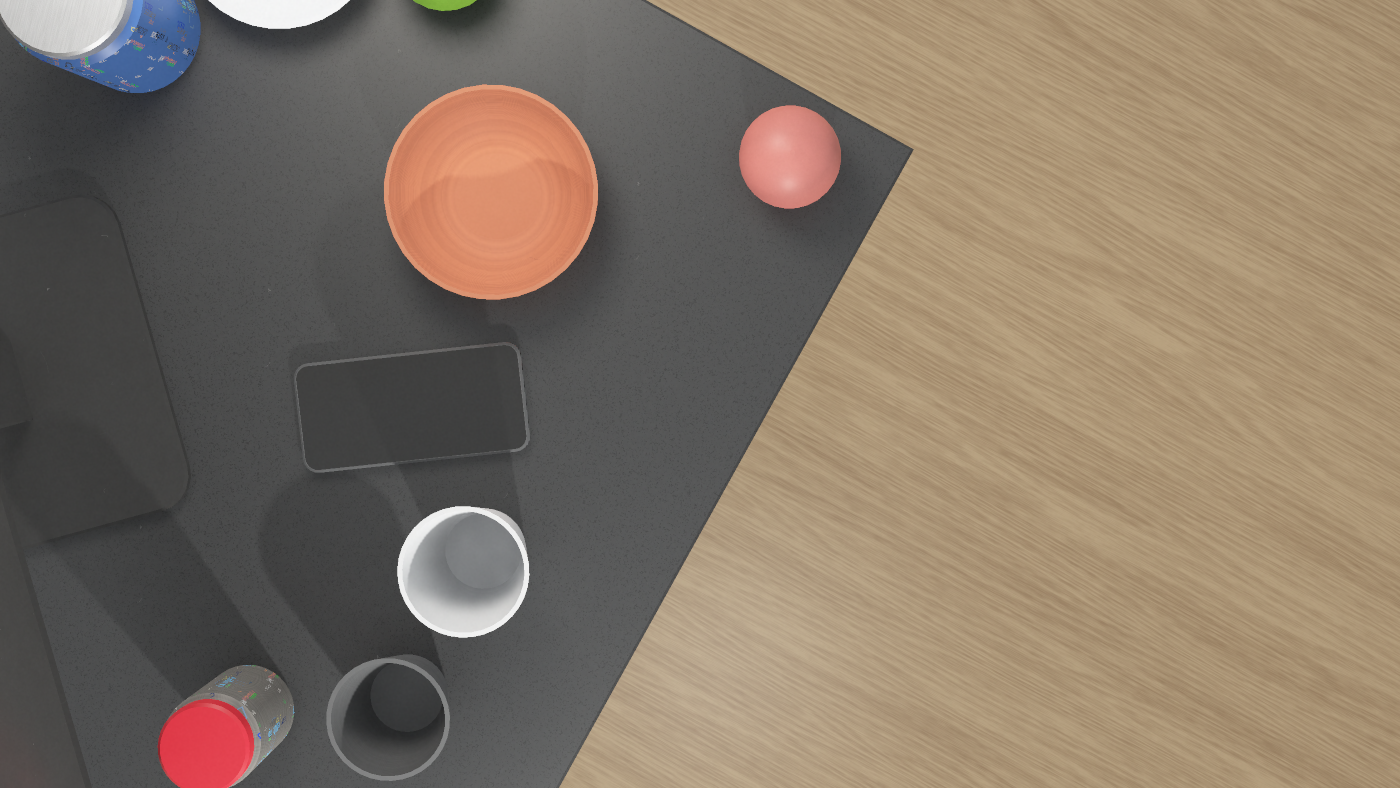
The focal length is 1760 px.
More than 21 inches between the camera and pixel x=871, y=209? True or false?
true
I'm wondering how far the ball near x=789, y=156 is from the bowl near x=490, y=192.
8.2 inches
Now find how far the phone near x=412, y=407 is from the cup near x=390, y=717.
8.3 inches
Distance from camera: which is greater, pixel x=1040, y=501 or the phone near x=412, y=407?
pixel x=1040, y=501
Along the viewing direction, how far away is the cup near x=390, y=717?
47.1 inches
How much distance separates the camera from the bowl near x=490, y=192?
46.6 inches
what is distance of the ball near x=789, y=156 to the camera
44.1 inches
